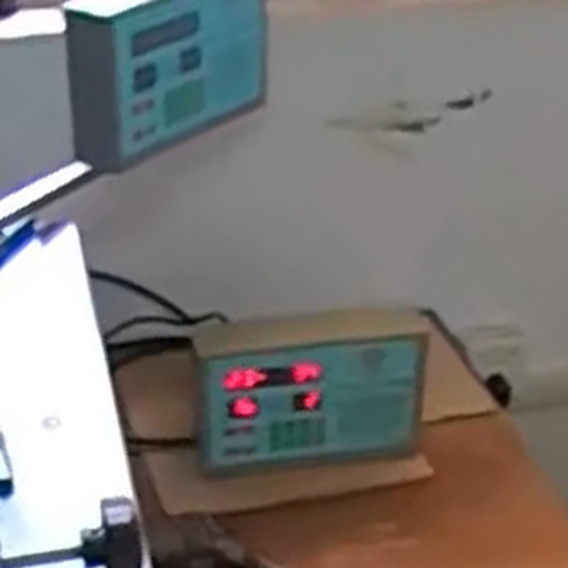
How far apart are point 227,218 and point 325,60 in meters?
0.203

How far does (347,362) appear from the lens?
125.9 cm

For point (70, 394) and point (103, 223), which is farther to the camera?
point (103, 223)

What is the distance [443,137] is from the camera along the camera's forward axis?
146.8 centimetres

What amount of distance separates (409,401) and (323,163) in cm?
31.7

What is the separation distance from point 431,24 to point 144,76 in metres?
0.382

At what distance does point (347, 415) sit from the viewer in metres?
1.269

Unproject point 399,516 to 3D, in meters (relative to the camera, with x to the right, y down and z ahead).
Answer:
(0.112, 0.224, 1.229)

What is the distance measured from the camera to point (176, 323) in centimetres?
138.1

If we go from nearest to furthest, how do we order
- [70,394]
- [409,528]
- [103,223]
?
[70,394], [409,528], [103,223]

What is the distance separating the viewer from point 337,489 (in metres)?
1.257

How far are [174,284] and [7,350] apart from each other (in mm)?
413

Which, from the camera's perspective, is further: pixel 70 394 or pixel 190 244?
pixel 190 244

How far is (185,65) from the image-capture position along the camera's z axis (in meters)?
1.223

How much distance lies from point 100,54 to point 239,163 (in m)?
0.305

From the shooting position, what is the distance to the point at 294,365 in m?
1.248

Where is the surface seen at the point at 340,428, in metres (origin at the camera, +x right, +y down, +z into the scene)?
(0.056, 0.144, 1.273)

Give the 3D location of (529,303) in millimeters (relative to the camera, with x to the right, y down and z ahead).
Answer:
(297, 24, 1572)

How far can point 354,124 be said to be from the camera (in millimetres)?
1442

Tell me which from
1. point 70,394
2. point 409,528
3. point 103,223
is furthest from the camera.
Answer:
point 103,223

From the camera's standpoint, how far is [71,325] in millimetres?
1104

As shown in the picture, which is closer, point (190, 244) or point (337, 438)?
point (337, 438)

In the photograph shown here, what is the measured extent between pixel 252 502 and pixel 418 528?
16.3 cm
